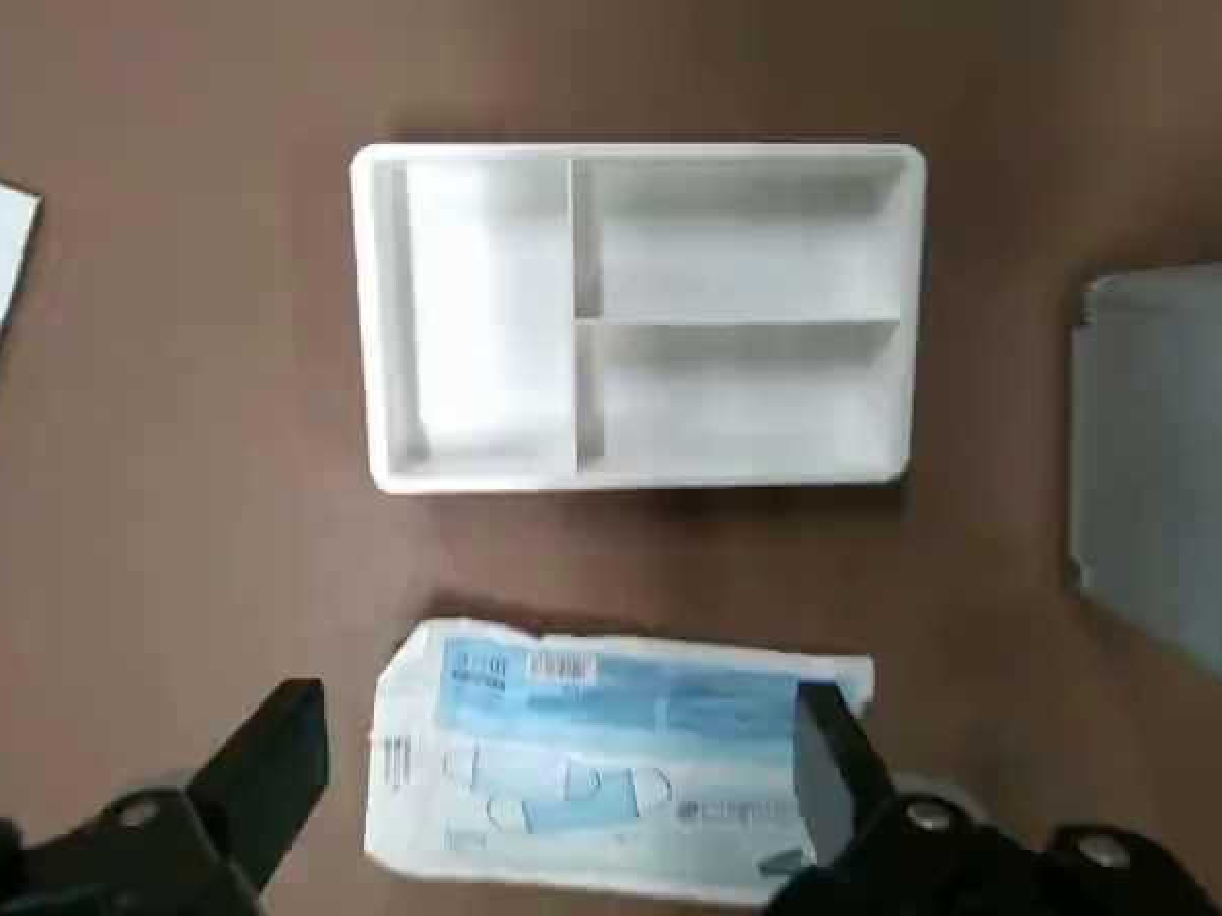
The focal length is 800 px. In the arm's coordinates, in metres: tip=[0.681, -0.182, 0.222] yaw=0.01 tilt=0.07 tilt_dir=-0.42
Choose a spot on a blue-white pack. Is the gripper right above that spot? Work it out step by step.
Blue-white pack: at (615, 758)
Going straight down, the gripper lands at: (565, 480)
Error right in the image ≈ 0.023 m
Error up in the image ≈ -0.145 m
Image right, in the arm's axes = (cos(yaw), sin(yaw)) = (cos(0.01), sin(0.01)) = (1.000, 0.010)
Image up, in the arm's axes = (-sin(yaw), cos(yaw)) = (-0.010, 1.000)
Move = error right * image right + error up * image up = 0.023 * (1.000, 0.010) + (-0.145) * (-0.010, 1.000) = (0.024, -0.145) m
Target = tip + move = (0.681, -0.182) + (0.024, -0.145) = (0.705, -0.327) m
Length of the move = sqrt(0.024^2 + (-0.145)^2) = 0.147 m
Lined up (within 0.02 m)? 0.147 >= 0.02, so no
